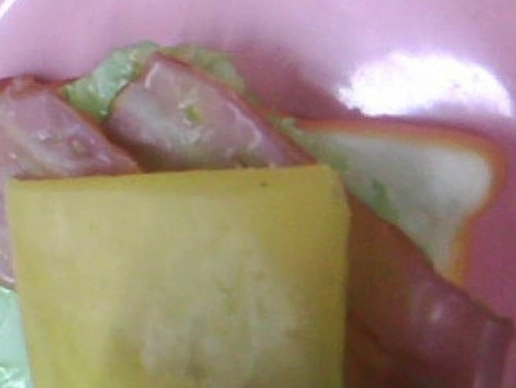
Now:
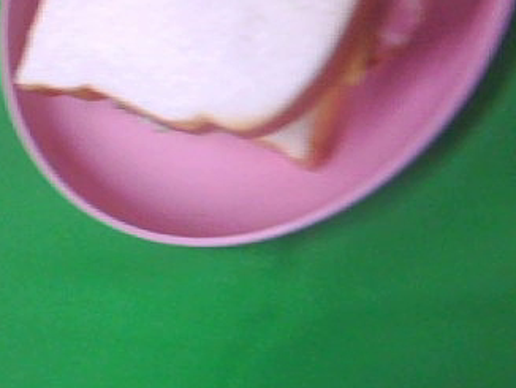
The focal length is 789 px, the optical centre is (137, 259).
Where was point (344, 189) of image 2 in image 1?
out of view
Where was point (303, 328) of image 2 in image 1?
out of view
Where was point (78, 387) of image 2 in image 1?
out of view
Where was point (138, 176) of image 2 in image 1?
out of view
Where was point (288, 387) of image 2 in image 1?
out of view
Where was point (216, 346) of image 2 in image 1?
out of view
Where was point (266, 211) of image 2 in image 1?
out of view
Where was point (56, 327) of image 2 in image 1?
out of view
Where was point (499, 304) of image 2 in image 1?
out of view
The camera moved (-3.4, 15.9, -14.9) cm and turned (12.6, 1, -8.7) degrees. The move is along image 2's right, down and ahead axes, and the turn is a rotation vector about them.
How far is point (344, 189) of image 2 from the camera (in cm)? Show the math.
Match in image 1: out of view, so can't triangulate
Estimated depth ≈ 28.6 cm
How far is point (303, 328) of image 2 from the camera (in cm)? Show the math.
Match in image 1: out of view, so can't triangulate
Estimated depth ≈ 30.9 cm
